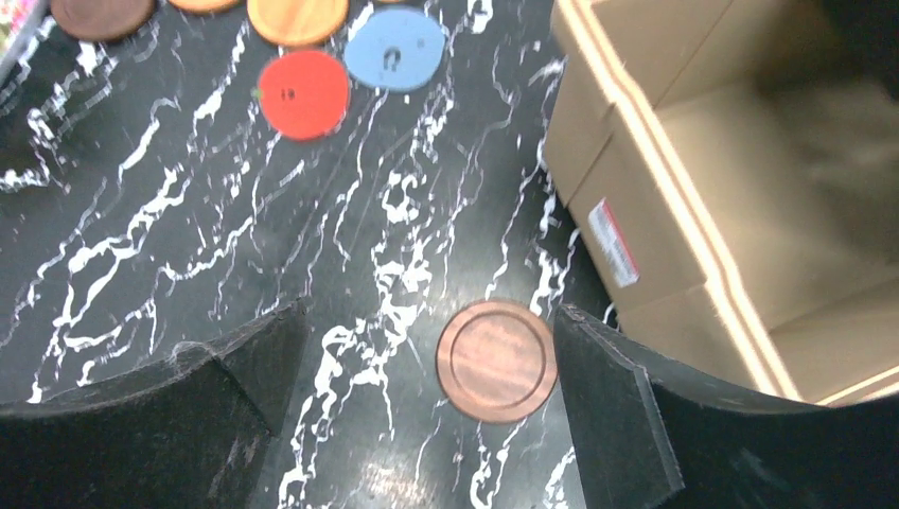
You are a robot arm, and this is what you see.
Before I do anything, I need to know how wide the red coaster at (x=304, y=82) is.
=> approximately 76 mm
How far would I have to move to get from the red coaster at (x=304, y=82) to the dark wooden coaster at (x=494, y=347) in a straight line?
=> approximately 276 mm
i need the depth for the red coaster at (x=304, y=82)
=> approximately 396 mm
